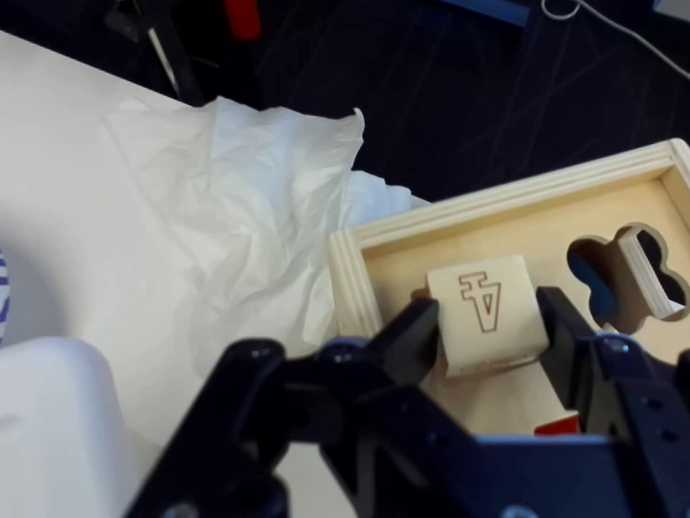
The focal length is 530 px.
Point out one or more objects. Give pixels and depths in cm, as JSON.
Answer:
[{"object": "pale wooden cube", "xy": [489, 316], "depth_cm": 15.8}, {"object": "light-wood box", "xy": [522, 191], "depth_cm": 18.3}]

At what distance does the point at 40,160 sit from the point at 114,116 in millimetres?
55

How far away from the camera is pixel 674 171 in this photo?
0.614ft

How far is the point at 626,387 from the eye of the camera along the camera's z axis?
9.7 centimetres

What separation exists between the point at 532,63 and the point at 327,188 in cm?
131.2

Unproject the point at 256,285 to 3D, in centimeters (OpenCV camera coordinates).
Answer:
(-4.8, 1.5, 29.0)

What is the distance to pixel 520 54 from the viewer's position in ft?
4.666

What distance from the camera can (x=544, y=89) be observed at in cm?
138.1

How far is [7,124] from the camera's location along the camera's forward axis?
373mm

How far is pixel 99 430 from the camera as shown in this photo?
0.179 m

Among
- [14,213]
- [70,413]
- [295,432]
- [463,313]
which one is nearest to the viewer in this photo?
[295,432]

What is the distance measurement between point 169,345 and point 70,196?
122 millimetres

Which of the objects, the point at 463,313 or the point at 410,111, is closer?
the point at 463,313

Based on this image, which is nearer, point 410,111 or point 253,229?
point 253,229

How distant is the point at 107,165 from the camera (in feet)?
1.183

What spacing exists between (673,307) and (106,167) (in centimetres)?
33.5

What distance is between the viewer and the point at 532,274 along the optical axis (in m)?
0.181

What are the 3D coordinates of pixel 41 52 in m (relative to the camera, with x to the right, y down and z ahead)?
(-0.217, -0.148, 0.397)
